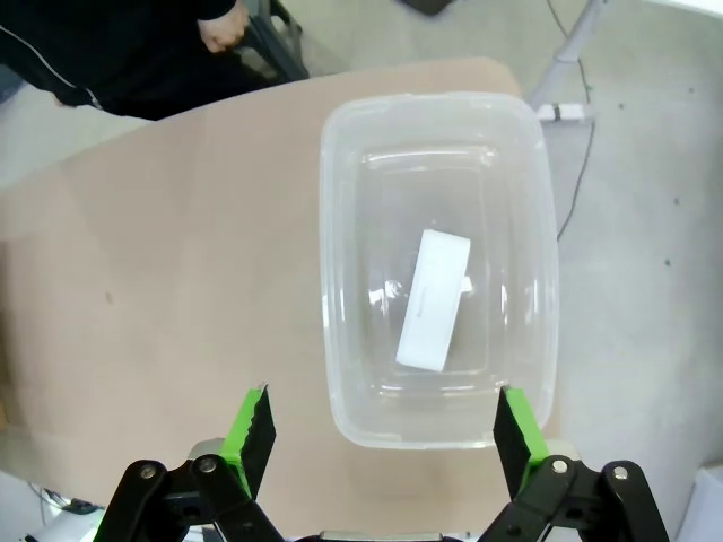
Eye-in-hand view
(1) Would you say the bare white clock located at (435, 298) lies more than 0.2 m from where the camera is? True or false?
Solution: true
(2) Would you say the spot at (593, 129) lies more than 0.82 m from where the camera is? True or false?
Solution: true
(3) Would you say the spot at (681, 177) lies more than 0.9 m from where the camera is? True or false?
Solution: true
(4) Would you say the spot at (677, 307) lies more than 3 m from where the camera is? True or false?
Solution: false
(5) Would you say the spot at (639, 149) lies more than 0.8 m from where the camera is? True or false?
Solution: true
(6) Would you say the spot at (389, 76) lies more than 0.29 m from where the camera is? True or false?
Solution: true
